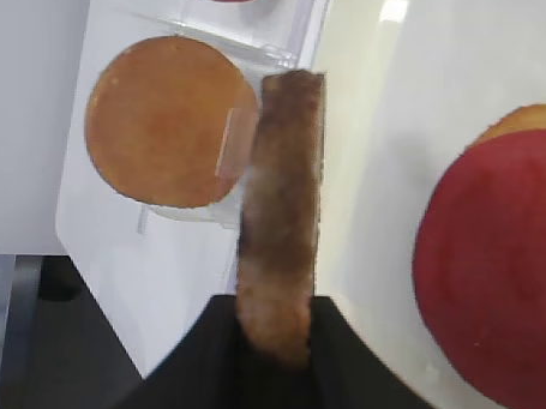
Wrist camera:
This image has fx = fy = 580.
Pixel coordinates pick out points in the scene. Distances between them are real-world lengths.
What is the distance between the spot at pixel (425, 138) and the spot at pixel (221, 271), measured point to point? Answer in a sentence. They're about 17.8 cm apart.
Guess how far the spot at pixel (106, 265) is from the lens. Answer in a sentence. I'd say 55.9 cm.
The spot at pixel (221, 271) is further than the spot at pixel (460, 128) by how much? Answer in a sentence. Depth difference is 14.7 cm.
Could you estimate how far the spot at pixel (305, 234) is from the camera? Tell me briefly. 10.3 cm or so.
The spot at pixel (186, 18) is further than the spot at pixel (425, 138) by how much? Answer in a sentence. The gap is 21.3 cm.
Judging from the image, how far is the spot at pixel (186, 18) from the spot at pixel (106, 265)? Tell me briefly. Around 24.6 cm.
